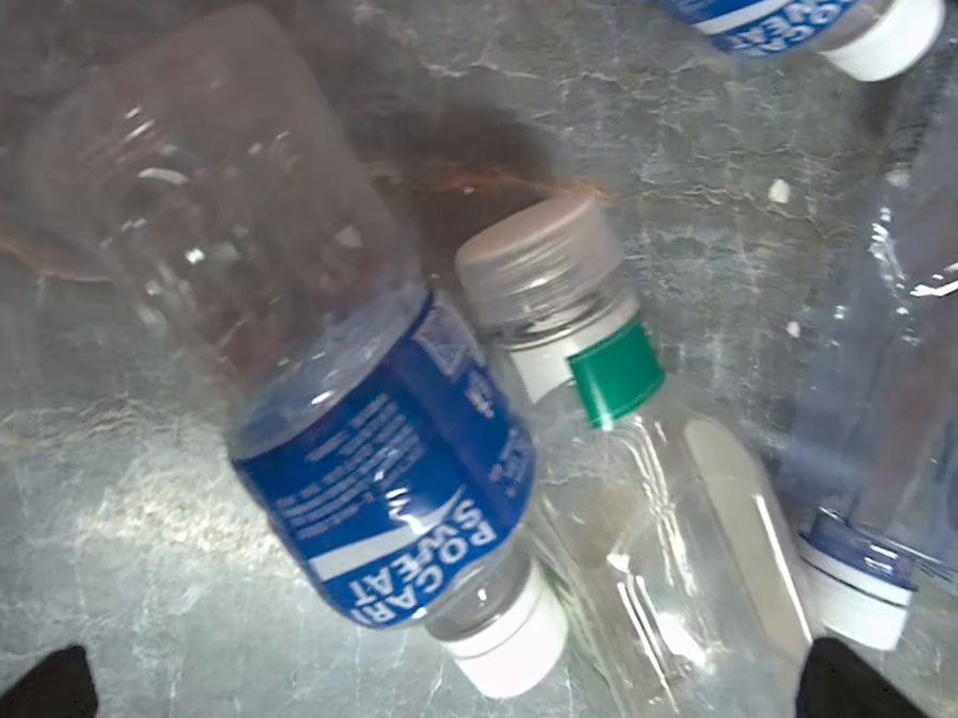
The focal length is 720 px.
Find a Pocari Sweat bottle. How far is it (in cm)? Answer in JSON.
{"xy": [382, 458], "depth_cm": 14.5}
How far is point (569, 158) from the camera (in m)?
0.216
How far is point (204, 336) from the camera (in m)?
0.193
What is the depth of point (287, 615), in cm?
20.4
